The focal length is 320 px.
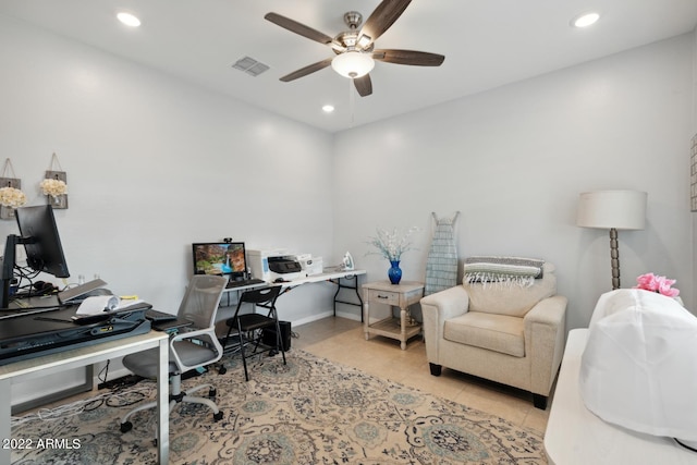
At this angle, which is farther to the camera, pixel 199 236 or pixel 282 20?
pixel 199 236

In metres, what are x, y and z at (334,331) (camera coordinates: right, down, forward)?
(-0.17, 1.24, 4.02)

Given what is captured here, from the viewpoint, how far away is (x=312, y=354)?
3256 mm

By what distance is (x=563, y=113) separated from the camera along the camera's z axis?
9.71ft

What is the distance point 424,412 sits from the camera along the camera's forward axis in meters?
2.22

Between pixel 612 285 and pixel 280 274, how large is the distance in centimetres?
298

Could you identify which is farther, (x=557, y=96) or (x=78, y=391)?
(x=557, y=96)

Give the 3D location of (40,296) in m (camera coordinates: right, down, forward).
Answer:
(-1.98, 0.41, 2.06)

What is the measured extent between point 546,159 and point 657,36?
1.12 m

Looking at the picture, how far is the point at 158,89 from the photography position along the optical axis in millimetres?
2990

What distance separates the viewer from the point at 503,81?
3.19 metres

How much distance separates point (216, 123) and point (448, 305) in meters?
2.97

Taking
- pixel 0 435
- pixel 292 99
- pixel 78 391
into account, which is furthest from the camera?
pixel 292 99

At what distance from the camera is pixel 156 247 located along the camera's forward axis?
2955 millimetres

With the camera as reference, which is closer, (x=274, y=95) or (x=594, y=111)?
(x=594, y=111)

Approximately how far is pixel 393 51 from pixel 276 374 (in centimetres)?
273

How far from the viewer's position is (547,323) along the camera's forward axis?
87.3 inches

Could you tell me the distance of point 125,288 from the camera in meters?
2.76

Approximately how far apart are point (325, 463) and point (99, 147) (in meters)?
2.89

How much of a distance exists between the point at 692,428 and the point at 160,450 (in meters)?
2.07

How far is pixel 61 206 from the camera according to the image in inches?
95.2

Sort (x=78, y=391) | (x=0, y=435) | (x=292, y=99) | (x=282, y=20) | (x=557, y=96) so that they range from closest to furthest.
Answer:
(x=0, y=435) → (x=282, y=20) → (x=78, y=391) → (x=557, y=96) → (x=292, y=99)

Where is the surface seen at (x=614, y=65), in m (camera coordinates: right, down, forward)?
(2.26, -1.42, 2.72)
